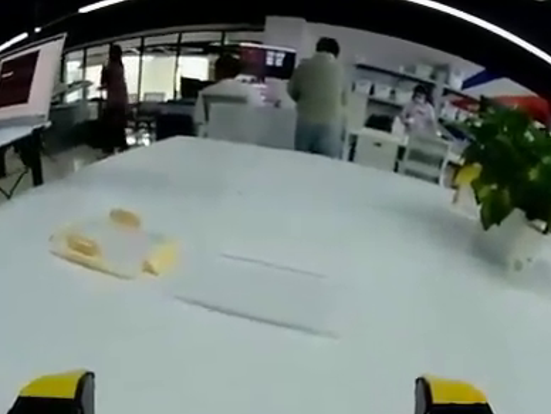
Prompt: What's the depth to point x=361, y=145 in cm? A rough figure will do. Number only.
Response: 303

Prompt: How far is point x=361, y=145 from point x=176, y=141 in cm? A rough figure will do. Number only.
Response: 228

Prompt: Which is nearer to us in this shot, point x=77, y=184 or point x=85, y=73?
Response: point x=77, y=184

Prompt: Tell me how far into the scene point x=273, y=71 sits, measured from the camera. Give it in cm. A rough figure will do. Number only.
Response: 340

